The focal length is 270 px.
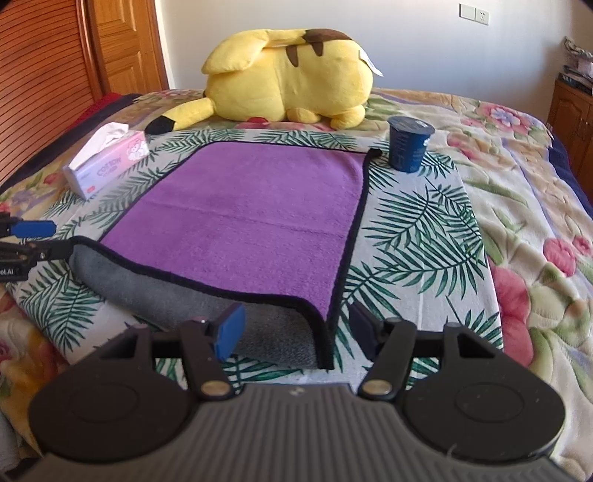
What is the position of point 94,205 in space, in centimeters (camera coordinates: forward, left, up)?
(34.5, 32.2, 5.9)

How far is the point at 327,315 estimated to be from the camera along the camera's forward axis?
20.6 cm

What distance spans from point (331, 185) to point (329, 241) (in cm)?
9.9

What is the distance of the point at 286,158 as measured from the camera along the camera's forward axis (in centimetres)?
38.6

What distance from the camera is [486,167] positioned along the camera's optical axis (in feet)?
1.366

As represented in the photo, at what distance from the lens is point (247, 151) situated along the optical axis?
1.343 feet

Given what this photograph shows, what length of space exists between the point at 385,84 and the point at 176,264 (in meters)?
1.522

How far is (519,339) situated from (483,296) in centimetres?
6.5

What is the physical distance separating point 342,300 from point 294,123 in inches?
17.31

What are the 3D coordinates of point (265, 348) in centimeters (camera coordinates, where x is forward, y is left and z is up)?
(17.0, 2.1, -6.9)

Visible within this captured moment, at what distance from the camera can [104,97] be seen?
0.690 metres

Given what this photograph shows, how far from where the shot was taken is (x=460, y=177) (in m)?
0.386

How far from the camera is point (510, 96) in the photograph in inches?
40.61

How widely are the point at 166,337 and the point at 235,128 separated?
53.5 cm

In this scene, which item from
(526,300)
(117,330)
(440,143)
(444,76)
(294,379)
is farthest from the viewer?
(444,76)

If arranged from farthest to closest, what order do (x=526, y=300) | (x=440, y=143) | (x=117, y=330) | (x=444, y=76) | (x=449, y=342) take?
(x=444, y=76) → (x=440, y=143) → (x=526, y=300) → (x=117, y=330) → (x=449, y=342)

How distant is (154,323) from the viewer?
198 millimetres

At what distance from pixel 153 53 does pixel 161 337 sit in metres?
2.015

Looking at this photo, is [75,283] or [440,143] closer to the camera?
[75,283]

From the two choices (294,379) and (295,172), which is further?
(295,172)

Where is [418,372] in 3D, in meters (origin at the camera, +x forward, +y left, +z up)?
(0.153, -0.079, -0.085)

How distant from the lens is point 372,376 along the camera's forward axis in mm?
60

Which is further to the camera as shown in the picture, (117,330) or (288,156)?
(288,156)
